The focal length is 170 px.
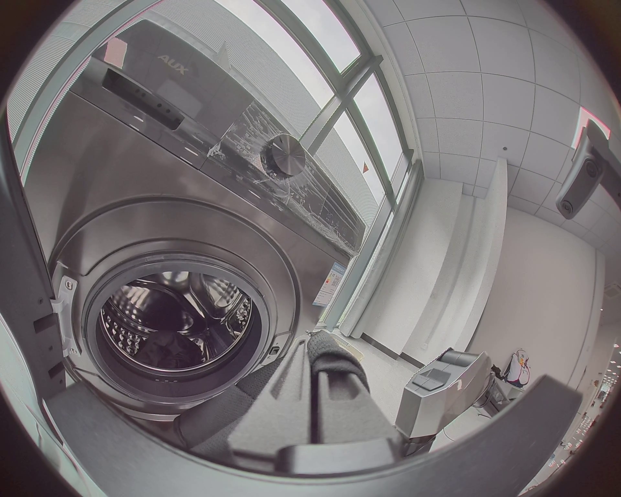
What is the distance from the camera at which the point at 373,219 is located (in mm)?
2086

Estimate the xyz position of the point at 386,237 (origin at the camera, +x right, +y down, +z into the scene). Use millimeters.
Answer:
(1019, -147, 2121)

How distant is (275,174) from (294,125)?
1.07 m

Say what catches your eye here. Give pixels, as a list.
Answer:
- cloth (332, 352)

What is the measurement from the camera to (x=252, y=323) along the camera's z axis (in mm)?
341

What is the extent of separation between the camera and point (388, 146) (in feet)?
5.79

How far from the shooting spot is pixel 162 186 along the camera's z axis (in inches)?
5.26

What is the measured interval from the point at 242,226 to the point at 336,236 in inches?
7.20

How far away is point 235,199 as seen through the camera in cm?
19.4

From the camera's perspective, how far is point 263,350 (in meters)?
0.31

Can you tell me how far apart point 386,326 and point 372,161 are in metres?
2.03

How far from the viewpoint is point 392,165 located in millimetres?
2009

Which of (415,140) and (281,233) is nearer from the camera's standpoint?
(281,233)

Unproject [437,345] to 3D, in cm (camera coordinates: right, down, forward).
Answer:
(166.6, 127.2, 167.4)

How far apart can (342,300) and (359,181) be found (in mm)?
1390

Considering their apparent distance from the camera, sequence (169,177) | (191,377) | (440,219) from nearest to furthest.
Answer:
(169,177), (191,377), (440,219)

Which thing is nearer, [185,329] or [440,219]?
[185,329]

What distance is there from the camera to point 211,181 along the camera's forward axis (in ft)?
0.55
